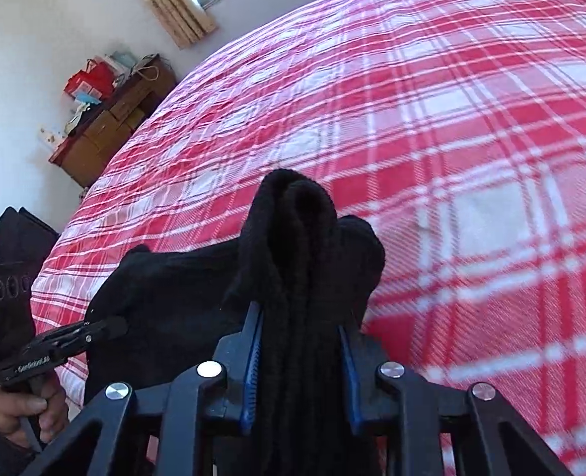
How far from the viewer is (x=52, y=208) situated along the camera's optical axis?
1.817m

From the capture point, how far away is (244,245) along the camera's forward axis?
0.330 ft

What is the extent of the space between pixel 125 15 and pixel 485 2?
282.0 cm

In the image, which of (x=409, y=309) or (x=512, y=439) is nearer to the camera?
(x=512, y=439)

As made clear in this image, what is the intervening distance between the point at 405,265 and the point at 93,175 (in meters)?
2.356

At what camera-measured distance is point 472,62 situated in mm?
268

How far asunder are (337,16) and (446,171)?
727 mm

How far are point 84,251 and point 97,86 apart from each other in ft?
7.398

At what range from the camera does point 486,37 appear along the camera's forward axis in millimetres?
284

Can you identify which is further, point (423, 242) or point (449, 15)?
point (449, 15)

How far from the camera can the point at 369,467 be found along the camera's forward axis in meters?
0.079

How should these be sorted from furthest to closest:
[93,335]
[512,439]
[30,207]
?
[30,207]
[93,335]
[512,439]

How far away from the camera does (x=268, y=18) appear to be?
1.870 metres

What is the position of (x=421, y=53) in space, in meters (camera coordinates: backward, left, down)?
(-0.331, -0.170, -0.243)

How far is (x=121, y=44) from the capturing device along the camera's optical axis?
210.9 cm

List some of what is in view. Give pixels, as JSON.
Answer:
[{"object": "black bag", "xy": [12, 234]}, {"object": "pants", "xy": [173, 285]}]

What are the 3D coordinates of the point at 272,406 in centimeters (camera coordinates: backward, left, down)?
(-8.4, 0.6, 5.1)

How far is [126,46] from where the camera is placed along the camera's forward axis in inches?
83.87
